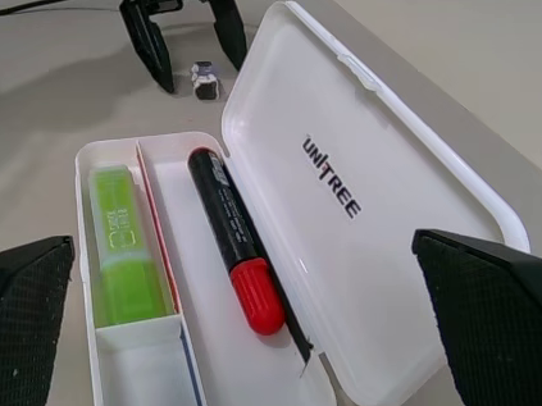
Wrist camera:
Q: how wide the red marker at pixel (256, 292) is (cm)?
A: Approx. 1.3 cm.
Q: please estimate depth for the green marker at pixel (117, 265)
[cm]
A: Approx. 18.3 cm.
